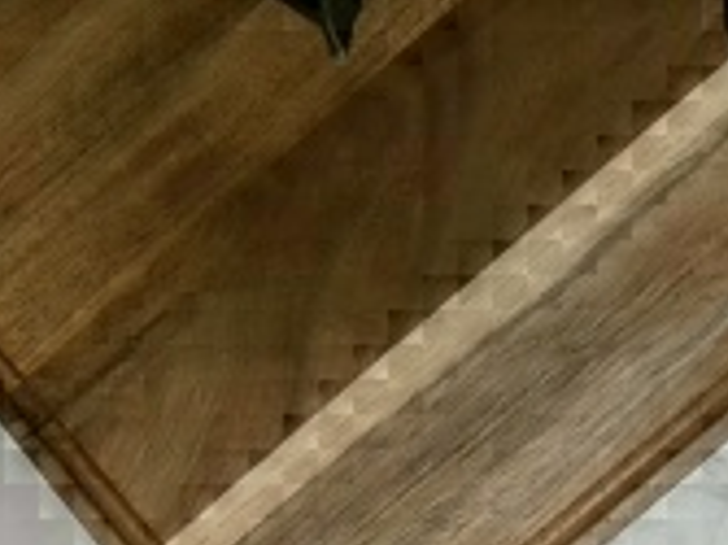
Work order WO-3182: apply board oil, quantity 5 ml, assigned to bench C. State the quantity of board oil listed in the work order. The work order lists 5 ml of board oil.
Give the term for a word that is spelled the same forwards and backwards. A word spelled the same forwards and backwards is called a palindrome.
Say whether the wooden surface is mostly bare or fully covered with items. The wooden surface is mostly bare.
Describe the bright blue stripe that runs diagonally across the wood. The stripe running diagonally across the wood is not blue but a pale beige or cream.
the depth at the wooden tray at (x=390, y=329) (cm)? 43.9 centimeters
how far away is the spot at (x=41, y=455) from the camera in this shot
Use cm. 43.8 centimeters
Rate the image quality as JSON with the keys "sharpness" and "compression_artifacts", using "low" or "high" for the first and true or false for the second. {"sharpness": "low", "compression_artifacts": true}
From the viewpoint of this shot, is the spot at (x=67, y=45) under 70 centimeters away? True or false? True
